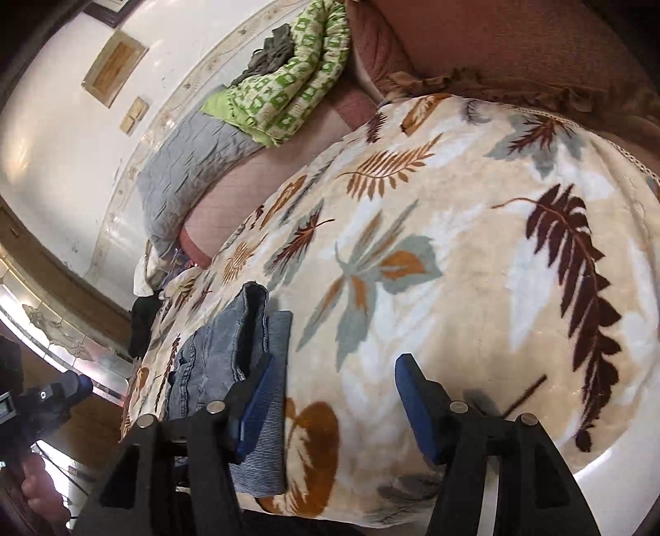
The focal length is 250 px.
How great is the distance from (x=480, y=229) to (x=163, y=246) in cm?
98.4

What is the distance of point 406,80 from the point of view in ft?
1.34

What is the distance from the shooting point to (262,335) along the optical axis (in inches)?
9.87

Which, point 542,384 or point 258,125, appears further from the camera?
point 258,125

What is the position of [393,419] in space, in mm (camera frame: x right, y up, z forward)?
(38, -83, 146)

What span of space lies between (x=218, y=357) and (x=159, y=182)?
2.702 feet

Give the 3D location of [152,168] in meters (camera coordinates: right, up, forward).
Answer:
(-0.716, 0.483, 0.718)

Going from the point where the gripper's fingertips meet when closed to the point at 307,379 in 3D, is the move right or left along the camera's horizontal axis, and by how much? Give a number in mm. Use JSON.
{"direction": "left", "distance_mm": 25}

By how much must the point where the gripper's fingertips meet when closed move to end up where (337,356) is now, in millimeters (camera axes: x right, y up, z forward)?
(1, -17, 74)

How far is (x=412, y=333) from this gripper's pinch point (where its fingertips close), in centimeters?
6.5

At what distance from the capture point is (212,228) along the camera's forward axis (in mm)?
756

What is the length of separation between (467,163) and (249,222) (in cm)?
61.9

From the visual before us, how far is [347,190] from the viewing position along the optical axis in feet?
1.21

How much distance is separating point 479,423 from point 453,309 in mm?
100

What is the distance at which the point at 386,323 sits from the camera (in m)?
0.19

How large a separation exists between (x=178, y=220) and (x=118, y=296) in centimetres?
99.3

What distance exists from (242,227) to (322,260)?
0.53 meters

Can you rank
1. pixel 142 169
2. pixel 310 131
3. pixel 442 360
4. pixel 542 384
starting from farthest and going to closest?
1. pixel 142 169
2. pixel 310 131
3. pixel 442 360
4. pixel 542 384

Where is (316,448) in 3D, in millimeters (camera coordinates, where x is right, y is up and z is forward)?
(-14, -122, 170)

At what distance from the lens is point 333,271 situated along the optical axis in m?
0.27

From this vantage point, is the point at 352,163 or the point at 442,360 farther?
the point at 352,163

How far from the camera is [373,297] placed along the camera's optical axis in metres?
0.21

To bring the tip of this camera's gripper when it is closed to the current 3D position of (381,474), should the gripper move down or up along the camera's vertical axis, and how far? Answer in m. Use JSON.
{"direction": "down", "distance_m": 0.084}

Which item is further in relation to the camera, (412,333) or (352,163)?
(352,163)

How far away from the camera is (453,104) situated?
1.006 ft

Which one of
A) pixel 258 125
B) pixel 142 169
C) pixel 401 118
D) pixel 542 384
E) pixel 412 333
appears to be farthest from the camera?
pixel 142 169

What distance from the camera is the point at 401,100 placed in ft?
1.50
